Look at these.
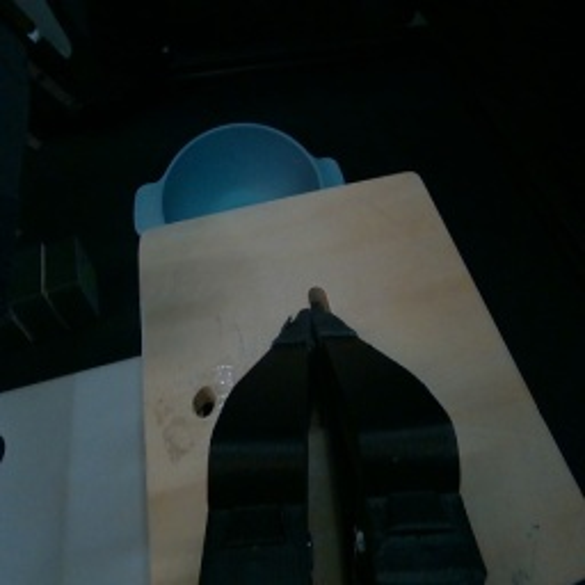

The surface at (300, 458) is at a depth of 7.1 cm.
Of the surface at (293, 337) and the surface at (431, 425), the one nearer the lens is the surface at (431, 425).
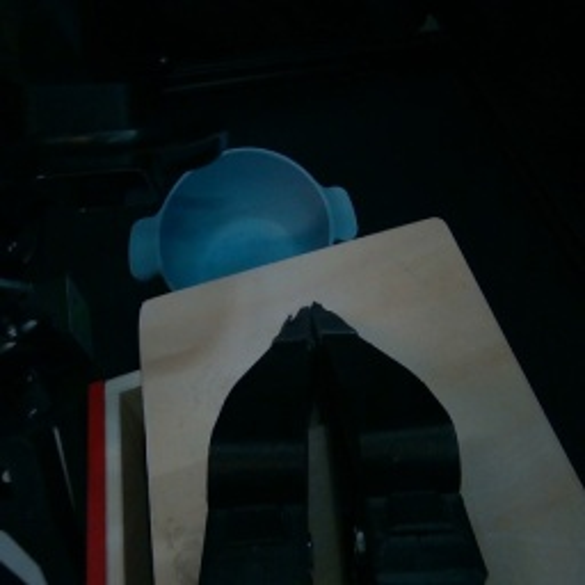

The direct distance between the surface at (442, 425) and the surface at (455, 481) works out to 0.8 cm.
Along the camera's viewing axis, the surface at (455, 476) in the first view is 7.2 cm out.
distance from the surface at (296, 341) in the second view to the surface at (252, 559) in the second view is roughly 5.4 cm
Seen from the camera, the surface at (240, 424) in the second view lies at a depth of 7.7 cm.
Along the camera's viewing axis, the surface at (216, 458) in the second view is 7.2 cm out.
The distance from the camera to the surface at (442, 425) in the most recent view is 7.4 cm.
